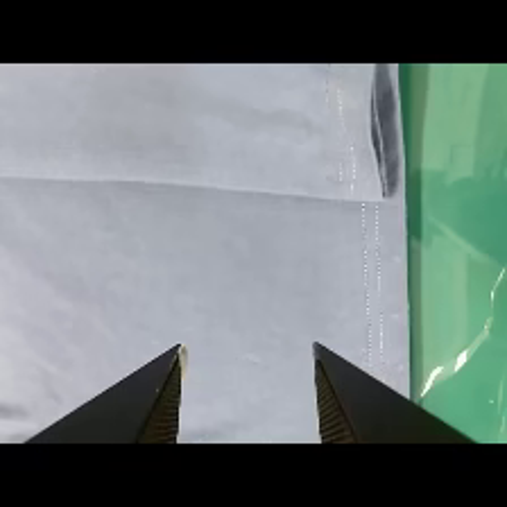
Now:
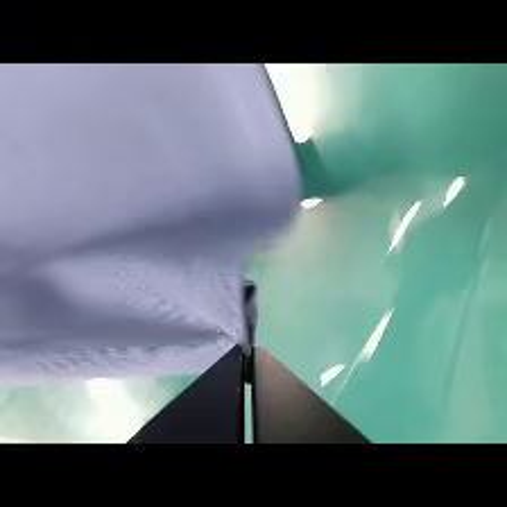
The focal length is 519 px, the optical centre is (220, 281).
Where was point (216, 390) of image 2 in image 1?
on the gripper
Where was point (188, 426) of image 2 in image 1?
on the gripper
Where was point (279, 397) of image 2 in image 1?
on the gripper
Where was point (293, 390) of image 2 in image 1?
on the gripper
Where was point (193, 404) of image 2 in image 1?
on the gripper
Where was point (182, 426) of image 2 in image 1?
on the gripper
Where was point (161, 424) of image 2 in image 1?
on the gripper
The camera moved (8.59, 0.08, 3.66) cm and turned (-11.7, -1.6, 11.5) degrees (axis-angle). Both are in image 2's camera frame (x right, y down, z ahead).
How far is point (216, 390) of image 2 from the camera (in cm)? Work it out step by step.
Match in image 1: it moves with the camera, so can't triangulate
Depth by eye ≈ 12.9 cm
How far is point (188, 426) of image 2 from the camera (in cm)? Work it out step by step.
Match in image 1: it moves with the camera, so can't triangulate
Depth by eye ≈ 11.0 cm
